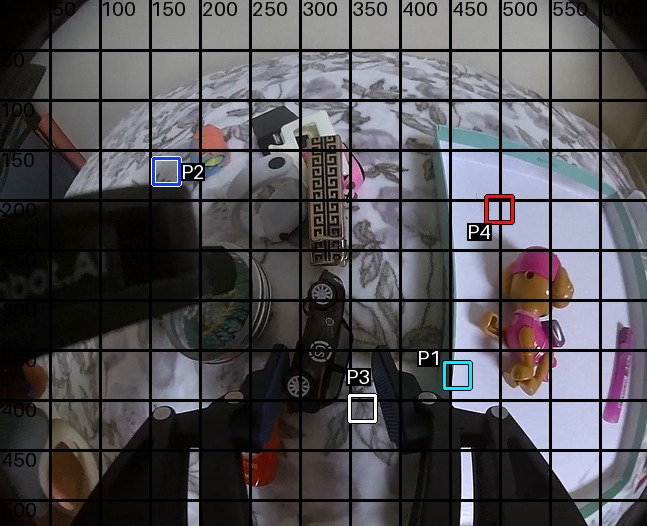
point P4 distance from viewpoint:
0.15 m.
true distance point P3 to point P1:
0.06 m.
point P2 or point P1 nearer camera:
Point P1.
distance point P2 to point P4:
0.34 m.
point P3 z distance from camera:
0.12 m.
